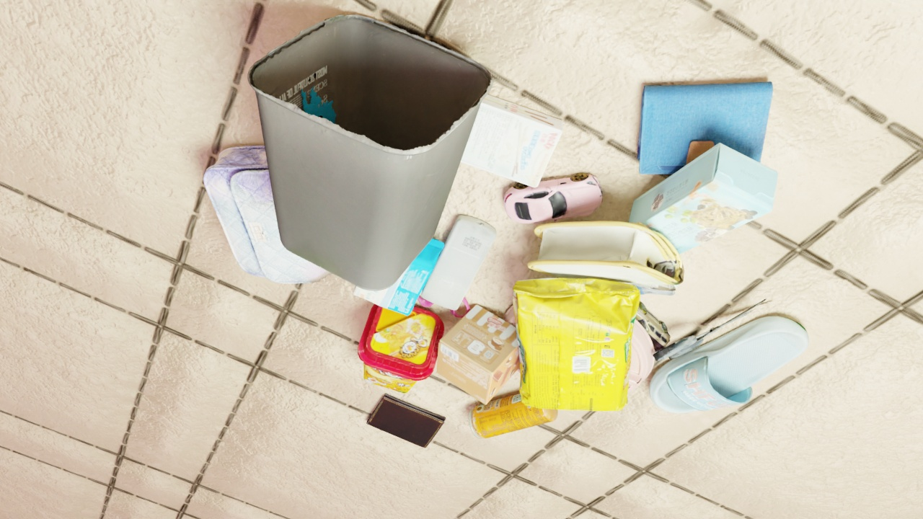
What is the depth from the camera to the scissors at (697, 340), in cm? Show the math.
Edges: (653, 356), (766, 301)
Actual span across the line of sight: about 17.4 cm
Apparent span = sqrt((766 - 653)^2 + (356 - 301)^2) = 126 px
Focal length: about 660 px
Distance = focal length * actual span / apparent span = 660 * 17.4 / 126 = 91.1 cm
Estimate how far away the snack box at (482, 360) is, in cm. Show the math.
Edges: (503, 318), (458, 388)
Actual span across the line of sight: about 12.1 cm
Apparent span = sqrt((503 - 458)^2 + (388 - 318)^2) = 83 px
Distance = focal length * actual span / apparent span = 660 * 12.1 / 83 = 96.2 cm
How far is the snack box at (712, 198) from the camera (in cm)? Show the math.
Edges: (629, 220), (776, 172)
Actual span across the line of sight: about 17.4 cm
Apparent span = sqrt((776 - 629)^2 + (220 - 172)^2) = 155 px
Distance = focal length * actual span / apparent span = 660 * 17.4 / 155 = 74.1 cm
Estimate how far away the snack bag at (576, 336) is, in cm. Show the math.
Edges: (576, 278), (576, 410)
Actual span across the line of sight: about 17.6 cm
Apparent span = 410 - 278 = 132 px
Distance = focal length * actual span / apparent span = 660 * 17.6 / 132 = 88.0 cm
